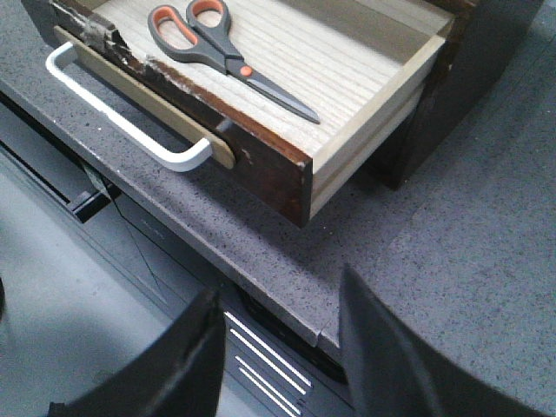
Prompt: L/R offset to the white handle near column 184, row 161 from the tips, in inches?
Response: Left by 2.5 in.

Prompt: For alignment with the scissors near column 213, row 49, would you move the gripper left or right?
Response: Left.

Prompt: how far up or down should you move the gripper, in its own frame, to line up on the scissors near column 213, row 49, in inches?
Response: Up by 2.4 in.

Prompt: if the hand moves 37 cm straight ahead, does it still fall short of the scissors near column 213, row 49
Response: No.

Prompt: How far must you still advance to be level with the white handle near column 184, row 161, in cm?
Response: About 17.7 cm.

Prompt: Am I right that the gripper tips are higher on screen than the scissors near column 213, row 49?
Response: No.

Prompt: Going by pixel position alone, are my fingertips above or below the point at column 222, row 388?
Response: Above.

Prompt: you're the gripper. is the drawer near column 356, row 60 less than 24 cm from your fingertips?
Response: No.

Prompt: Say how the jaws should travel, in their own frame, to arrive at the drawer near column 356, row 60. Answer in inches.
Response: Right by 2.6 in; up by 2.0 in; forward by 11.9 in.

